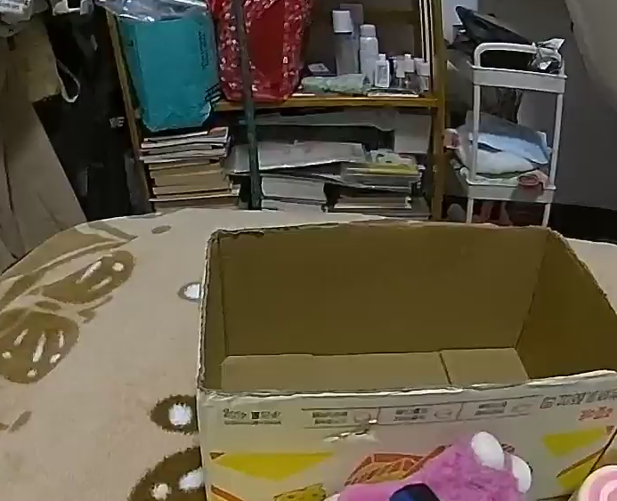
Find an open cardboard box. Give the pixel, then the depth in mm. <419, 435>, 249 mm
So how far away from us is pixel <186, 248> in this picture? 562 mm or so.
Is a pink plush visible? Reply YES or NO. YES.
